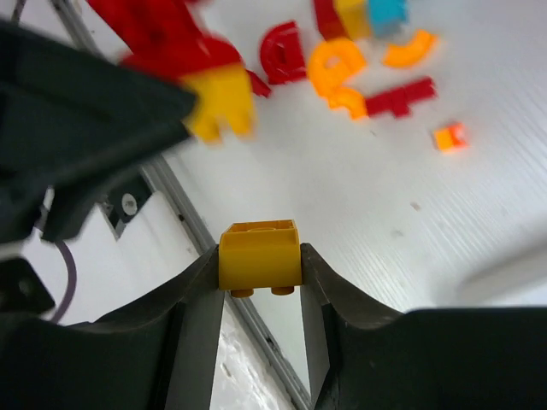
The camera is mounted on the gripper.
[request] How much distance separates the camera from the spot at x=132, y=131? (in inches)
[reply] Looks like 5.4 in.
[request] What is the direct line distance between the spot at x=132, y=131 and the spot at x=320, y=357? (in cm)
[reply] Estimated: 11.3 cm.
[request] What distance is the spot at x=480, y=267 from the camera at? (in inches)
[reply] Its depth is about 10.1 in.
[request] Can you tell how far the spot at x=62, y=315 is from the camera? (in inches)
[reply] Maybe 24.5 in.
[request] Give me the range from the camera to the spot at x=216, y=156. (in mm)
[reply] I'd estimate 376 mm.
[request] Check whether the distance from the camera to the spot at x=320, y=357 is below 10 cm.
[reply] Yes
